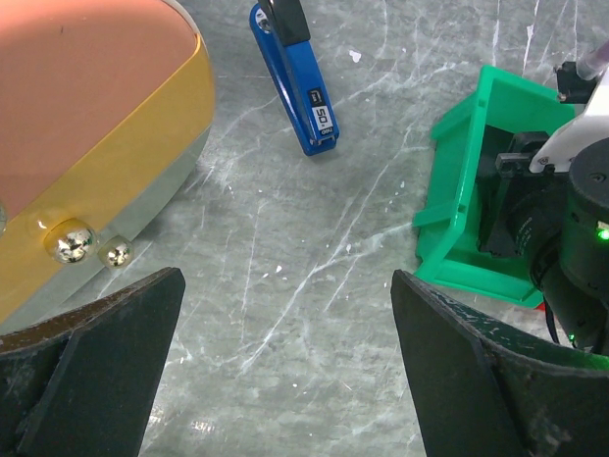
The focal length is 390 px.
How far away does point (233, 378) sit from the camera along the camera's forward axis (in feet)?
1.069

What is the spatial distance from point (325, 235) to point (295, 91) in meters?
0.129

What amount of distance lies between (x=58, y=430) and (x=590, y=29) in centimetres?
58.5

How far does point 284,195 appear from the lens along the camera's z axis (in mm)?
352

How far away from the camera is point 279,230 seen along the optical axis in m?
0.348

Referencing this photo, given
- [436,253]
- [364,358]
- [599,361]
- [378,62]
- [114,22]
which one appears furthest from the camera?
[378,62]

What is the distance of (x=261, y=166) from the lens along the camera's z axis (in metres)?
0.352

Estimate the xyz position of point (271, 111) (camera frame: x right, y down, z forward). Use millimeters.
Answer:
(-31, -110, 360)

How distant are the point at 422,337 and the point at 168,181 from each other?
206mm

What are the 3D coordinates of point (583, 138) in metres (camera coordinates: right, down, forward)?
(0.168, -0.054, 0.231)

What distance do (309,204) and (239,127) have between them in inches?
3.74

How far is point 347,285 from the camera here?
353 mm

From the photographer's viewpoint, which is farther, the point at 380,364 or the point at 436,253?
the point at 380,364

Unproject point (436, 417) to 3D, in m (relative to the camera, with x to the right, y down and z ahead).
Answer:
(0.037, 0.052, 0.105)

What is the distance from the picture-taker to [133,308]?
11.2 cm

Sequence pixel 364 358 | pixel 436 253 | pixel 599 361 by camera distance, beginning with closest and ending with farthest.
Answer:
pixel 599 361 < pixel 436 253 < pixel 364 358

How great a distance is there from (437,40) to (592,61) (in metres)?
0.216

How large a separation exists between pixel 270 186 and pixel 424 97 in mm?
184

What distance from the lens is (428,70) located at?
0.394m

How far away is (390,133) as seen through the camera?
0.378m

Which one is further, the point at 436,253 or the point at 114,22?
the point at 436,253

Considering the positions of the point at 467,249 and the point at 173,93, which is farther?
the point at 467,249

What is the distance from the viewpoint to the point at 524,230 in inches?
10.25
